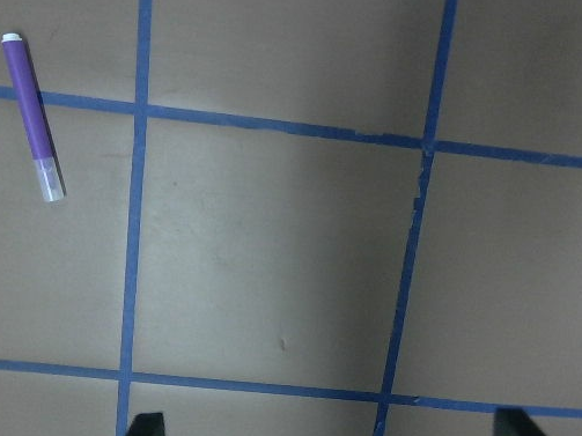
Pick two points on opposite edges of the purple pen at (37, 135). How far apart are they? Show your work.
Real size ≈ 13.3 cm
Edges: (10, 33), (55, 200)
Size in the image = √((55 − 10)² + (200 − 33)²) = 173 px
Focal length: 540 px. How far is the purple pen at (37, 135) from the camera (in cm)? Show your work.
Distance = focal length × real size ÷ size in the image = 540 × 13.3 ÷ 173 = 41.5 cm
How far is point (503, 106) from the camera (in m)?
0.450
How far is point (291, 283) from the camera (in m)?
0.478
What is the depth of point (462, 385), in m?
0.510
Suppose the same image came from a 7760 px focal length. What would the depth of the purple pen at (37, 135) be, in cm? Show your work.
Distance = focal length × real size ÷ size in the image = 7760 × 13.3 ÷ 173 = 596.6 cm
